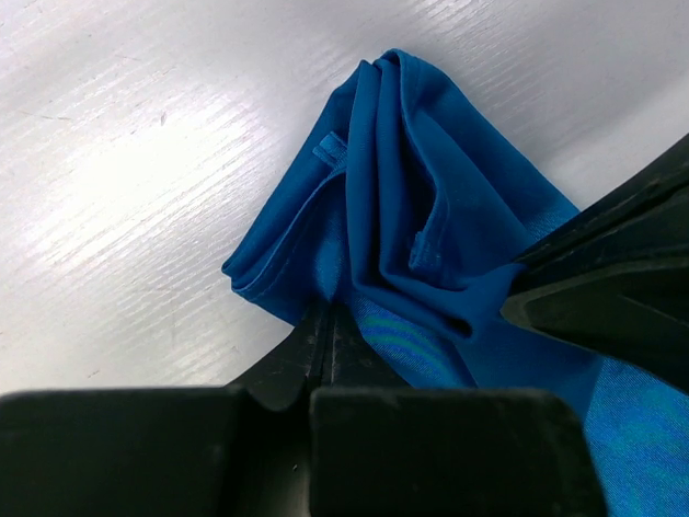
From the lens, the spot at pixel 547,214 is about 141 millimetres away.
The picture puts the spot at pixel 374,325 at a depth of 149 millimetres.
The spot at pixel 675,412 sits 170 millimetres from the camera.
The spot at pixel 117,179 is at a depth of 138 millimetres.
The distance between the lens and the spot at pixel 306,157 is 138 millimetres.
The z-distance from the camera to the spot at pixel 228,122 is 136 millimetres.
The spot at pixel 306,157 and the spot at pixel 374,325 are 61 millimetres apart.
